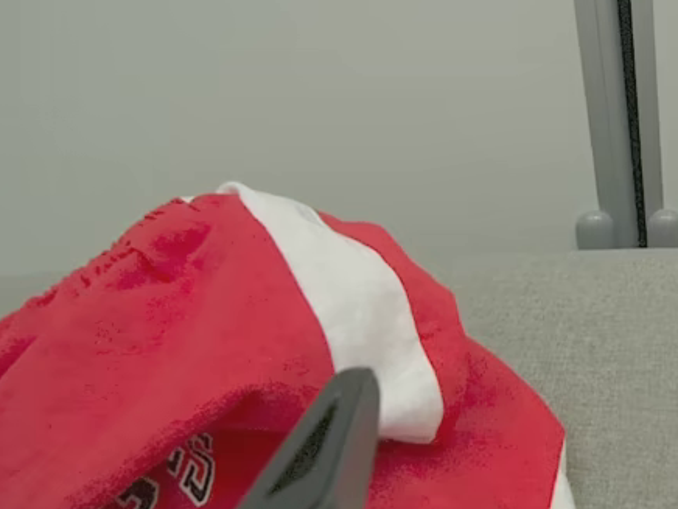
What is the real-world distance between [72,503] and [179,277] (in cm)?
7.4

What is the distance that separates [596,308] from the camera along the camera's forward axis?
0.342 m

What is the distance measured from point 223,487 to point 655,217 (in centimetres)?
59.1

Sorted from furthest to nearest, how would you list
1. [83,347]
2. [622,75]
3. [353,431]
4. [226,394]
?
[622,75] → [83,347] → [226,394] → [353,431]

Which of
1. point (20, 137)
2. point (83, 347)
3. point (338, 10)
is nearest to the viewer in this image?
point (83, 347)

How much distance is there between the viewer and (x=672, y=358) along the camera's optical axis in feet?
0.937

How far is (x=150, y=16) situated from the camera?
83.5cm

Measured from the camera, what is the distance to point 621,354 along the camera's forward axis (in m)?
0.300

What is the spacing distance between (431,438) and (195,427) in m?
0.070

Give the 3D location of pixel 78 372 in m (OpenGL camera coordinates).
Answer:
(-0.067, -0.032, -0.221)

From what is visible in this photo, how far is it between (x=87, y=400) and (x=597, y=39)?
22.63 inches

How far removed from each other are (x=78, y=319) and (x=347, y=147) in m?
0.598

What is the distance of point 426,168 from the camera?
0.782 meters

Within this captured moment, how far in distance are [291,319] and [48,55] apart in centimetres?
78.2

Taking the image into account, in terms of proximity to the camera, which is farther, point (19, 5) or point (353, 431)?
point (19, 5)

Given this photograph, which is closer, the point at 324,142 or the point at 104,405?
the point at 104,405

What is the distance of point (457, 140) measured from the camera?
2.476 ft

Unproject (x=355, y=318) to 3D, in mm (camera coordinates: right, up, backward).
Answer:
(5, -19, -227)

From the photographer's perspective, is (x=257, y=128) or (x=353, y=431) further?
(x=257, y=128)

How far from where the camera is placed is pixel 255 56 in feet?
2.645

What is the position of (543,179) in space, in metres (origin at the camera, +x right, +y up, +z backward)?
(0.197, 0.075, -0.735)

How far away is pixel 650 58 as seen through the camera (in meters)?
0.636

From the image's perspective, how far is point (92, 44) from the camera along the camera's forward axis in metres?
0.881
